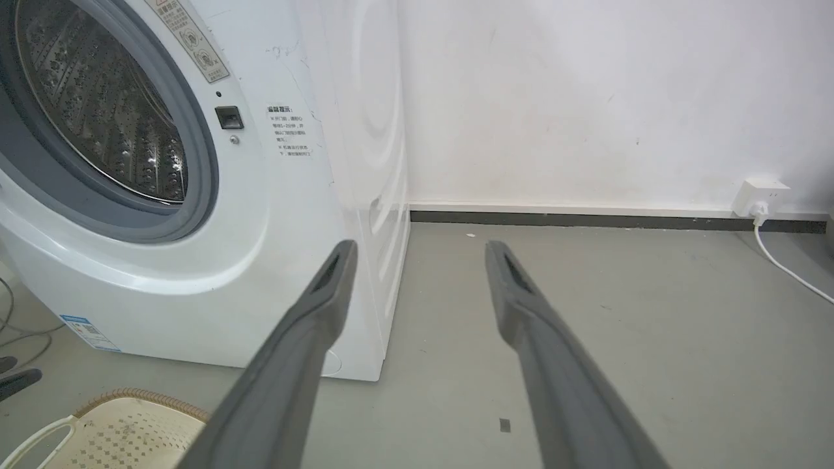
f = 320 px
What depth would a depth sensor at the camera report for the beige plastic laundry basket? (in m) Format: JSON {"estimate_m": 0.456}
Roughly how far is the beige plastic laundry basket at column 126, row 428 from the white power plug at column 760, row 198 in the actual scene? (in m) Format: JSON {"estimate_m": 1.374}
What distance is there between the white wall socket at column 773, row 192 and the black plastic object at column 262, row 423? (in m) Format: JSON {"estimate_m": 1.149}
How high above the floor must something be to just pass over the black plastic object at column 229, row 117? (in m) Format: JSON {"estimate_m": 0.487}
